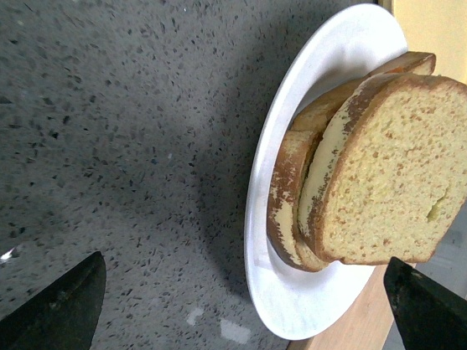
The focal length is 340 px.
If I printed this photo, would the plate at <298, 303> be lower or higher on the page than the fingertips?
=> Lower.
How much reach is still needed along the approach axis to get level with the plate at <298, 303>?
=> 6.9 cm.
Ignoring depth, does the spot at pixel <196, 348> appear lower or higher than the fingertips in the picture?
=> Lower.
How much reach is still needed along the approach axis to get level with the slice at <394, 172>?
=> 7.5 cm.
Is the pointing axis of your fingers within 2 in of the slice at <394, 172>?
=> No.
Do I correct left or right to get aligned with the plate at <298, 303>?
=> Right.
